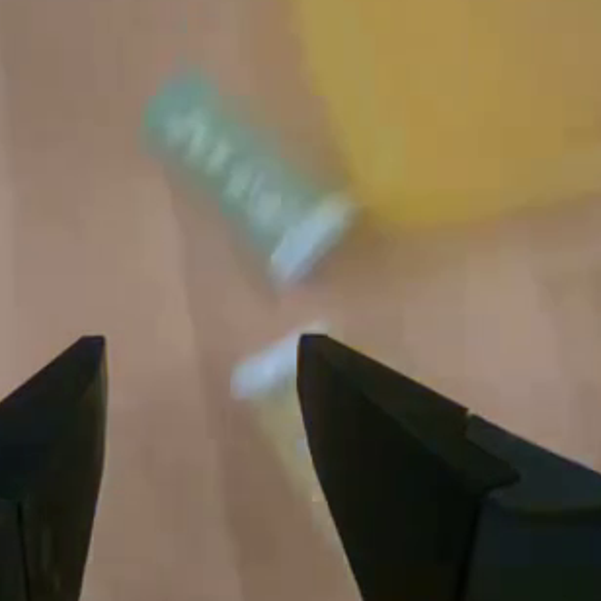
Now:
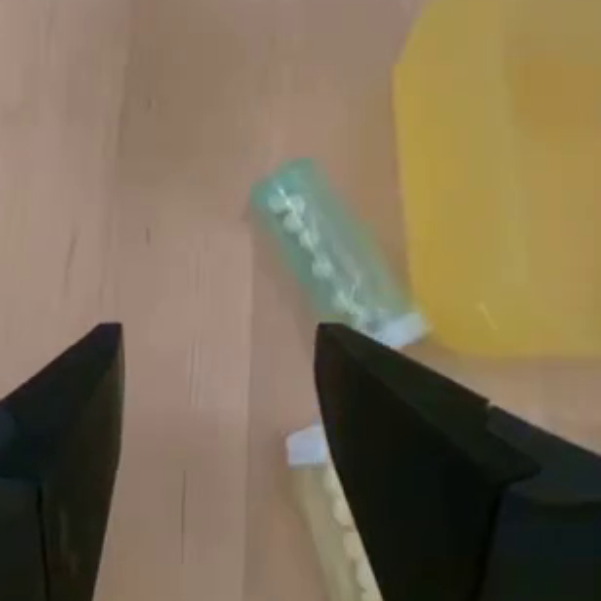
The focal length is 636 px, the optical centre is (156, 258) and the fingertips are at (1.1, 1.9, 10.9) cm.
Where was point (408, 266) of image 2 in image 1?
[344, 153]
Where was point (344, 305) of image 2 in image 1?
[264, 217]
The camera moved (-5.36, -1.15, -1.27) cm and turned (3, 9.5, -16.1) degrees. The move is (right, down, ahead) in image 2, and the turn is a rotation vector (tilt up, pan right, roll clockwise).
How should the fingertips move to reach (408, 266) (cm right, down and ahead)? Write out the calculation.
In image 1: (344, 153)
Lens distortion: small
With the camera's turn undone = (344, 153) rotated by (-3, -9.5, 16.1) degrees = (250, 229)
Disparity in x = 250 - 408 = -158 px
Pixels from centre = 250 - 156 = 94 px
Depth = (focal length * move right - pixels from centre * move ahead) / disparity = (636 * (-5.36) - 94 * (-1.27)) / (-158) = (-3408.96 - (-119.38)) / (-158) = -3289.58 / (-158) = 20.8 cm
Right of the camera = (x - centre x) * depth / focal length = (408 - 156) * 20.8 / 636 = 8.2 cm
Down from the camera = (y - centre y) * depth / focal length = (266 - 258) * 20.8 / 636 = 0.3 cm
Offset = (right, down, depth) - fingertips = (8.2, 0.3, 20.8) - (1.1, 1.9, 10.9) = (7.1, -1.6, 9.9) cm
Is that point where the fingertips would close? no
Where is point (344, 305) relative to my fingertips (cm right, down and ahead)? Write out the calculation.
In image 1: (264, 217)
Lens distortion: small
With the camera's turn undone = (264, 217) rotated by (-3, -9.5, 16.1) degrees = (161, 267)
Disparity in x = 161 - 344 = -183 px
Pixels from centre = 161 - 156 = 5 px
Depth = (focal length * move right - pixels from centre * move ahead) / disparity = (636 * (-5.36) - 5 * (-1.27)) / (-183) = (-3408.96 - (-6.35)) / (-183) = -3402.61 / (-183) = 18.6 cm
Right of the camera = (x - centre x) * depth / focal length = (344 - 156) * 18.6 / 636 = 5.5 cm
Down from the camera = (y - centre y) * depth / focal length = (305 - 258) * 18.6 / 636 = 1.4 cm
Offset = (right, down, depth) - fingertips = (5.5, 1.4, 18.6) - (1.1, 1.9, 10.9) = (4.4, -0.5, 7.7) cm
Is that point where the fingertips would close? no
